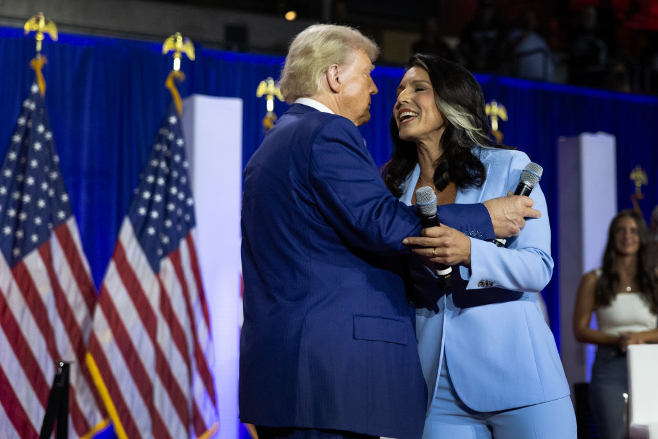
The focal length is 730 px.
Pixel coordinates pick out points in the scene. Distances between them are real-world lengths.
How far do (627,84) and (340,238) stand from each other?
8270 mm

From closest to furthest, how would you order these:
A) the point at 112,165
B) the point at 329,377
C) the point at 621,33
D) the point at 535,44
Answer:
1. the point at 329,377
2. the point at 112,165
3. the point at 535,44
4. the point at 621,33

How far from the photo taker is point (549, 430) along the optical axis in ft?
5.79

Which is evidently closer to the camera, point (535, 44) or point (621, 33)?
point (535, 44)

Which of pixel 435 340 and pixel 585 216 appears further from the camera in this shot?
pixel 585 216

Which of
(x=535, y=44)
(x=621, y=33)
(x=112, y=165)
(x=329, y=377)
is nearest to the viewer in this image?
(x=329, y=377)

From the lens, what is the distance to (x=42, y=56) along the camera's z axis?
5047 millimetres

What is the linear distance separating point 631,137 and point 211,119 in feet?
18.2

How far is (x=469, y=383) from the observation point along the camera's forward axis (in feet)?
5.98

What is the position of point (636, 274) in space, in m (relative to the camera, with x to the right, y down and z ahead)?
(1.93, 0.35, 4.60)

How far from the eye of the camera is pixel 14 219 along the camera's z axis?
15.5ft

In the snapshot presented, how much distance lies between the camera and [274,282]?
170 cm

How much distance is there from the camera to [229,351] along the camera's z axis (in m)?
5.22

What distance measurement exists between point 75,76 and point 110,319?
2330 millimetres

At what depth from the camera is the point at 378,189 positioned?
5.61 ft

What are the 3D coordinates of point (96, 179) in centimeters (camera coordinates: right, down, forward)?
(-193, -34, 608)

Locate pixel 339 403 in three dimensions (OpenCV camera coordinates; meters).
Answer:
(0.02, 0.40, 1.60)

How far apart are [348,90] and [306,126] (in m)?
0.26

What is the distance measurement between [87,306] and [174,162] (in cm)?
120

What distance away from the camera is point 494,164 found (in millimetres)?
1983

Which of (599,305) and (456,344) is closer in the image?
(456,344)

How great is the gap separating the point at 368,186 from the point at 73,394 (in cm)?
394

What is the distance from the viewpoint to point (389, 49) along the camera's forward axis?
35.3ft
